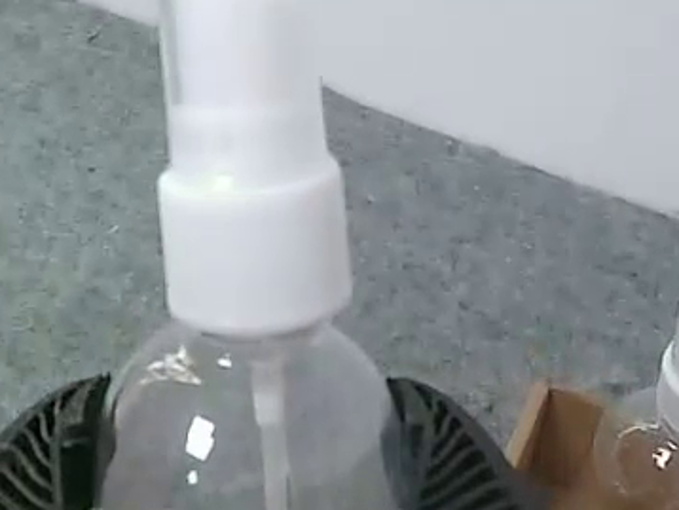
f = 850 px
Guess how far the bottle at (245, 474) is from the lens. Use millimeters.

109 mm from the camera.

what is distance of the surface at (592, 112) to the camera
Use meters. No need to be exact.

0.49 m, roughly.

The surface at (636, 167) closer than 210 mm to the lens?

No.

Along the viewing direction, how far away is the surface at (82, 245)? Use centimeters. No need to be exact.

The camera is 44 cm from the surface at (82, 245).

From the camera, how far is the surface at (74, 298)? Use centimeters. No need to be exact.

42 cm or so.

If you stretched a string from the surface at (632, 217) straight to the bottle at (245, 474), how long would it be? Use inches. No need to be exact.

Just about 17 in.

